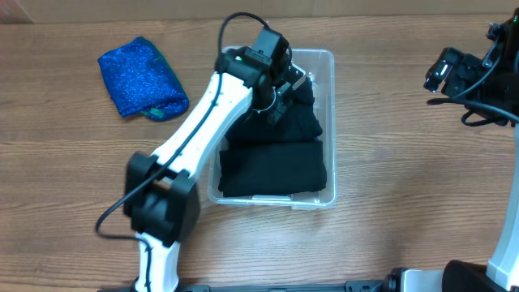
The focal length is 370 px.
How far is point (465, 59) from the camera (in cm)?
53.5
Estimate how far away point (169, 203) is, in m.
0.470
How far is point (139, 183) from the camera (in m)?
0.474
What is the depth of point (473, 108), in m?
0.548
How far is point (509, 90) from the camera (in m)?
0.406
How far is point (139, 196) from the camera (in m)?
0.486
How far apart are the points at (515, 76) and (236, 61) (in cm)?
36.1
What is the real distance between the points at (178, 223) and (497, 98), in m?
0.437
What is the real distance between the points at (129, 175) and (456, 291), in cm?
43.4
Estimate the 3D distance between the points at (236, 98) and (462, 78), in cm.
33.2
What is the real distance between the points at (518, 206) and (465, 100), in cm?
19.9
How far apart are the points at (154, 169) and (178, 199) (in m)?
0.067
